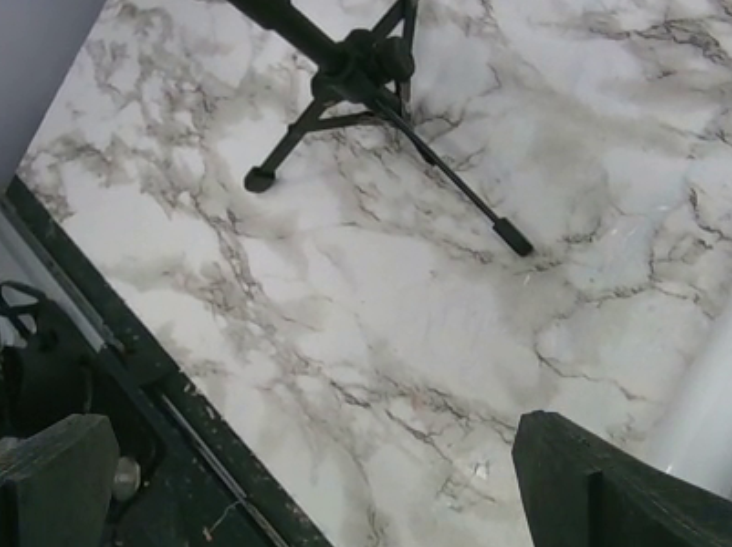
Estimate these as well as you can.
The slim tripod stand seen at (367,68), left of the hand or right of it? right
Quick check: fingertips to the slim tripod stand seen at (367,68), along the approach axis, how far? 0.245 metres
